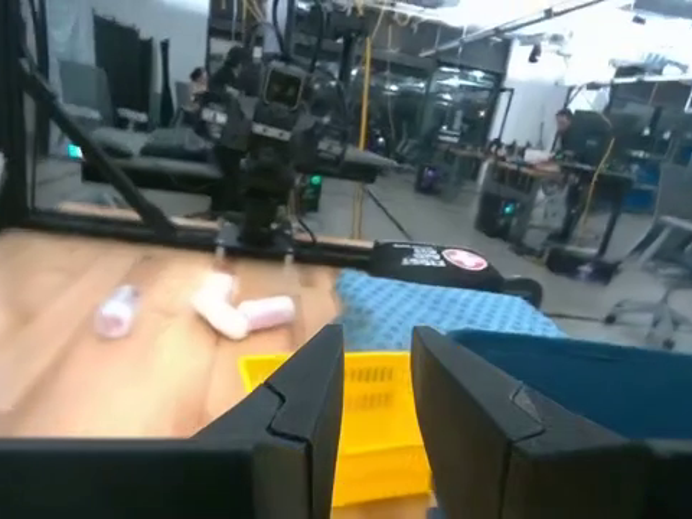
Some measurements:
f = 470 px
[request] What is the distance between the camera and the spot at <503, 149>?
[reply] Approx. 4.713 meters.
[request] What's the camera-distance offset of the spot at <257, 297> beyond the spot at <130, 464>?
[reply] Approx. 0.571 meters.
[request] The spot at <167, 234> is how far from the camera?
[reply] Approx. 0.725 meters.
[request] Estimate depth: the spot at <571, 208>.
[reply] Approx. 4.001 meters.
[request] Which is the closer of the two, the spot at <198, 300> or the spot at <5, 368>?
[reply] The spot at <5, 368>.
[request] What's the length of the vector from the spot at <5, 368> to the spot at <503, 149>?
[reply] Approx. 4.867 meters.
